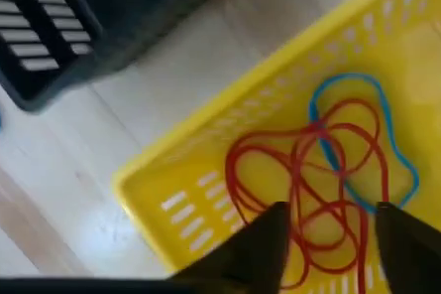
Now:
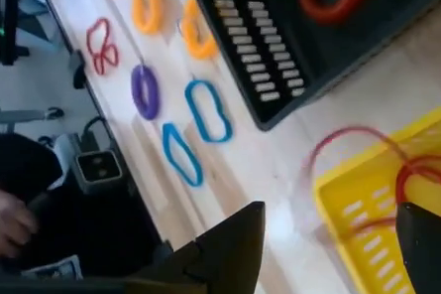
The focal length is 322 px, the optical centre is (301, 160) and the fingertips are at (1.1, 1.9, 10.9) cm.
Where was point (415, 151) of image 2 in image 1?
[240, 128]
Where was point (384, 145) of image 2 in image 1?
[196, 121]
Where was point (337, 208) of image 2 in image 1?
[152, 204]
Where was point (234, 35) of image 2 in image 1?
out of view
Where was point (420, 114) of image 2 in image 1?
[233, 81]
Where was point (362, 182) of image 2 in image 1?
[181, 169]
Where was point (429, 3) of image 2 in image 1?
out of view
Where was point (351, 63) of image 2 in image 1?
[149, 10]
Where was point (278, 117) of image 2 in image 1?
[53, 91]
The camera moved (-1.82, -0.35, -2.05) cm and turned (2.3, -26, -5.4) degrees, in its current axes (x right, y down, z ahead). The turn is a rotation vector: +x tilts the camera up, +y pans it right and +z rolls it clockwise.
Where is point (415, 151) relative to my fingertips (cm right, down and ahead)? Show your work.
Same point in image 1: (240, 128)
Lens distortion: small, but the parallax is too slight for a reliable depth
Estimated depth ~ 16.6 cm
Right of the camera = (x - centre x) * depth / focal length = (415 - 301) * 16.6 / 322 = 5.9 cm
Down from the camera = (y - centre y) * depth / focal length = (151 - 160) * 16.6 / 322 = -0.5 cm
From the fingertips = (right, down, depth) - fingertips = (5.9, -0.5, 16.6) - (1.1, 1.9, 10.9) = (4.8, -2.4, 5.7) cm
Would closing now pinch that exact spot? no
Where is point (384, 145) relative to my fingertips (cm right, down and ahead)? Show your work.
Same point in image 1: (196, 121)
Lens distortion: small
Without the rotation = (196, 121) rotated by (-2.3, 26, 5.4) degrees = (349, 133)
Parallax in x = 349 - 384 = -35 px
Pixels from centre = 349 - 301 = 48 px
Depth = (focal length * move right - pixels from centre * move ahead) / parallax = (322 * (-1.82) - 48 * (-2.05)) / (-35) = (-586.04 - (-98.4)) / (-35) = -487.64 / (-35) = 13.9 cm
Right of the camera = (x - centre x) * depth / focal length = (384 - 301) * 13.9 / 322 = 3.6 cm
Down from the camera = (y - centre y) * depth / focal length = (145 - 160) * 13.9 / 322 = -0.6 cm
From the fingertips = (right, down, depth) - fingertips = (3.6, -0.6, 13.9) - (1.1, 1.9, 10.9) = (2.5, -2.5, 3.0) cm
Would closing now pinch that exact spot? no
